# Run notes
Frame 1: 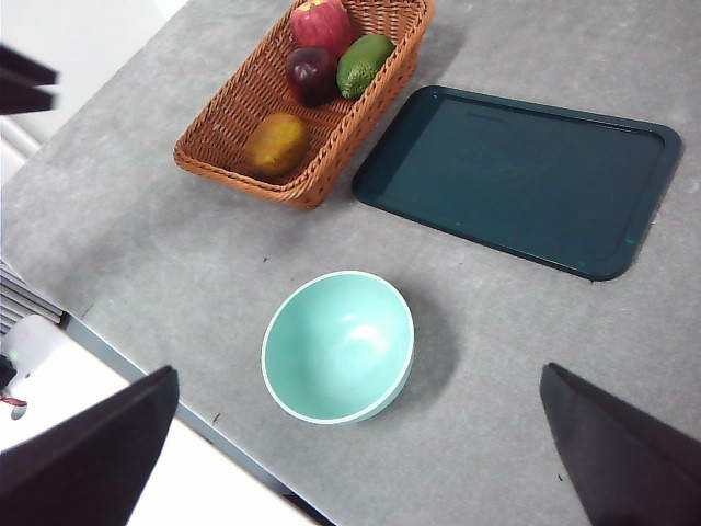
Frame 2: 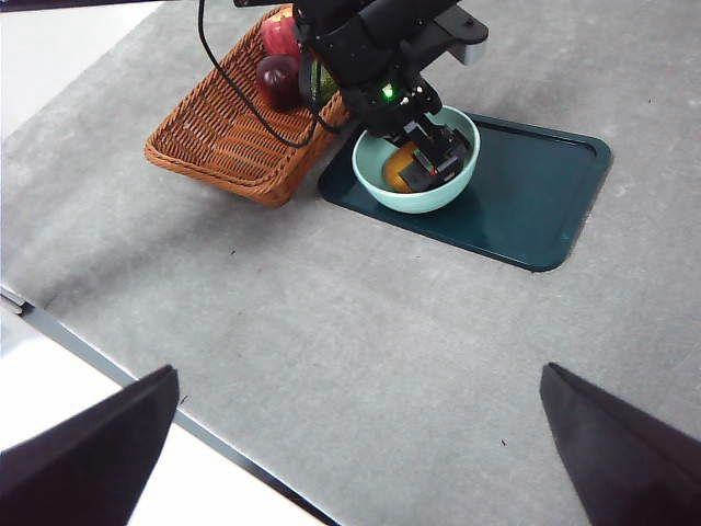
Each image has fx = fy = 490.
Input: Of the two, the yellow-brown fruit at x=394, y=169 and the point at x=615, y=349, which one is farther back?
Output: The yellow-brown fruit at x=394, y=169
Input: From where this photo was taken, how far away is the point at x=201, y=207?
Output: About 0.571 meters
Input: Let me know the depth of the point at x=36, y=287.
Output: About 0.558 meters
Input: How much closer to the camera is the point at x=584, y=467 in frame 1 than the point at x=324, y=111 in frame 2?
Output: 0.418 meters
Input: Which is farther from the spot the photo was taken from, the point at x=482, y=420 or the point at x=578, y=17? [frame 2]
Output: The point at x=578, y=17
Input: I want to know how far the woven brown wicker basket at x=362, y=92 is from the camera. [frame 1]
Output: About 0.530 meters
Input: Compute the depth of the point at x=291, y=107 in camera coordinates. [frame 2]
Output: About 0.605 meters
